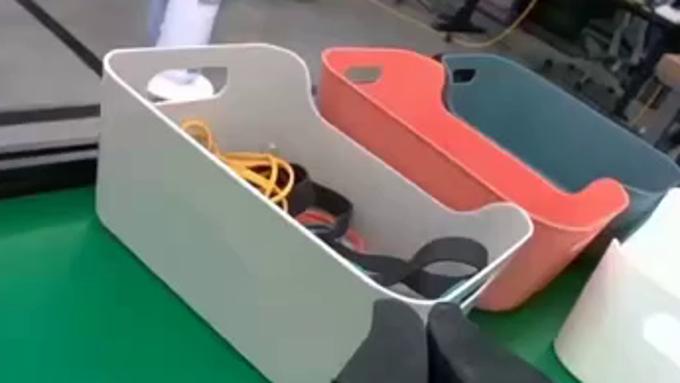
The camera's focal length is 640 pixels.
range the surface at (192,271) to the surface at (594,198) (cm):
28
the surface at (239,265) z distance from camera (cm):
29
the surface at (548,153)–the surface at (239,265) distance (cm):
40
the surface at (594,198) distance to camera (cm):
44
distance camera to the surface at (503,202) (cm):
35
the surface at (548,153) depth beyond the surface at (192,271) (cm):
28
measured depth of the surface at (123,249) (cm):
35
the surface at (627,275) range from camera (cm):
34
